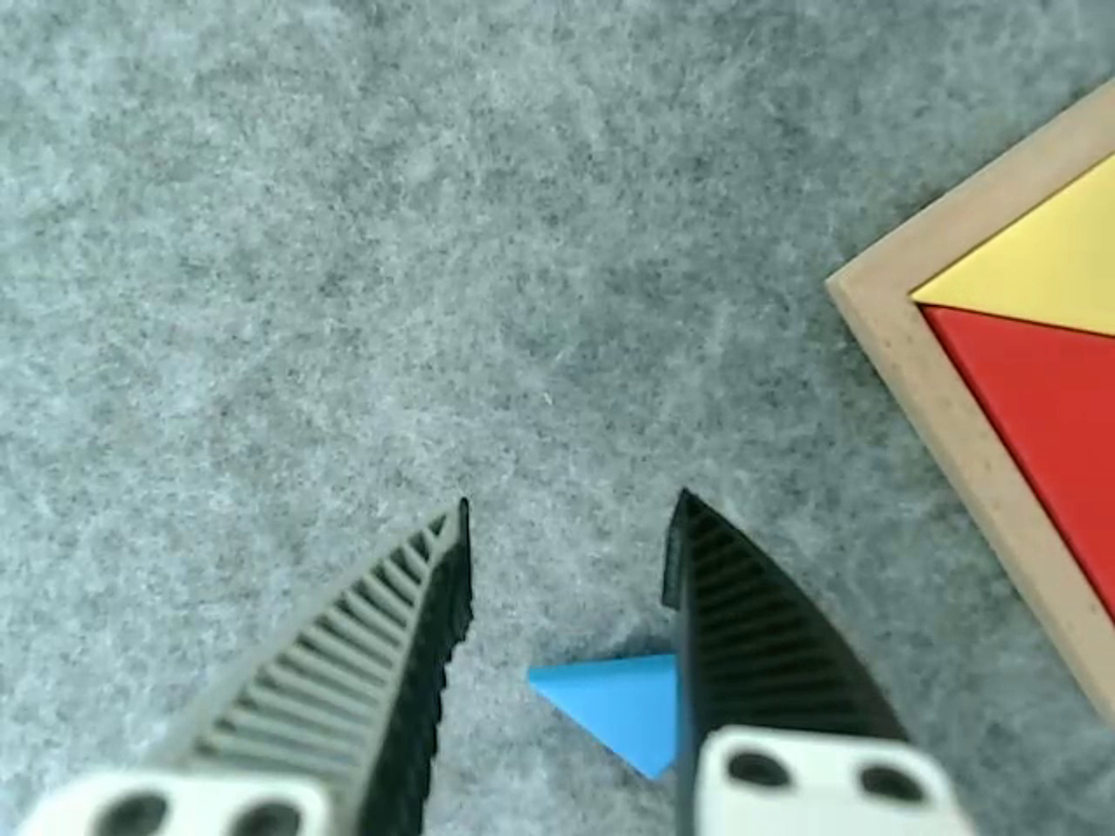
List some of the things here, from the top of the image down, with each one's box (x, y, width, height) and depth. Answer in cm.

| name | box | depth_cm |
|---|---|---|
| wooden tangram puzzle tray | [829, 82, 286, 636] | 15.0 |
| yellow triangle block | [913, 157, 202, 179] | 14.8 |
| red triangle block | [922, 307, 193, 310] | 15.2 |
| blue triangle block | [528, 655, 150, 124] | 16.1 |

